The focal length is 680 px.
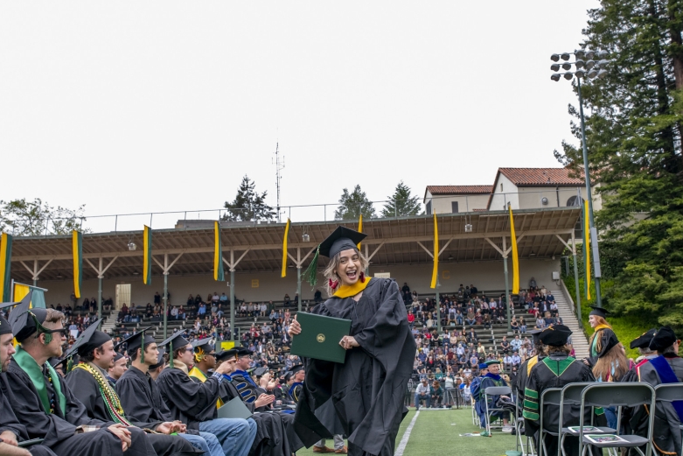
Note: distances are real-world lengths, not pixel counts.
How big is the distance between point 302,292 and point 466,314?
9625 mm

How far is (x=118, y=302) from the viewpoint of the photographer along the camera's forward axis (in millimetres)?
39173

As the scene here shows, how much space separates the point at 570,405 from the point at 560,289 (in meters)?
30.8

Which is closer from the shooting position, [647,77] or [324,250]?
[324,250]

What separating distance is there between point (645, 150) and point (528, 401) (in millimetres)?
26544

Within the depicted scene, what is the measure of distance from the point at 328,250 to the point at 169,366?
2.68 m

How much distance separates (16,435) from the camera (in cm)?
362

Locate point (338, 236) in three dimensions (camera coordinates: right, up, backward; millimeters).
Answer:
(-25, -66, -5069)

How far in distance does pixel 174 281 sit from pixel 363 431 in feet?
120

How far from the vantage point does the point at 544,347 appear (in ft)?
28.7

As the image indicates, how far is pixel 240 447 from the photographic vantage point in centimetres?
686

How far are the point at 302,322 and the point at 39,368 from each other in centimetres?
163

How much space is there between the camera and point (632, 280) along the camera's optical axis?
28.5 m

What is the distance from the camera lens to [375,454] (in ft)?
13.2

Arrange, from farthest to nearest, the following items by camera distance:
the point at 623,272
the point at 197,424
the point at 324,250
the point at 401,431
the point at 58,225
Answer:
1. the point at 58,225
2. the point at 623,272
3. the point at 401,431
4. the point at 197,424
5. the point at 324,250

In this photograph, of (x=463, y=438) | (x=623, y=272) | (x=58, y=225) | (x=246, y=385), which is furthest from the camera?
(x=58, y=225)

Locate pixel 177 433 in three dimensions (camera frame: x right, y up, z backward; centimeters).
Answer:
(-124, -156, -513)

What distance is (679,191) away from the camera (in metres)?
29.8

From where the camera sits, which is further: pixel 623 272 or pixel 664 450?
pixel 623 272

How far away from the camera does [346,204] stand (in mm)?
33366

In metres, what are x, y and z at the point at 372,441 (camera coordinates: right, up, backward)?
(0.19, -1.30, -4.07)

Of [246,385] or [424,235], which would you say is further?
[424,235]

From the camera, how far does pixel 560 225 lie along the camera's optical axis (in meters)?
32.2
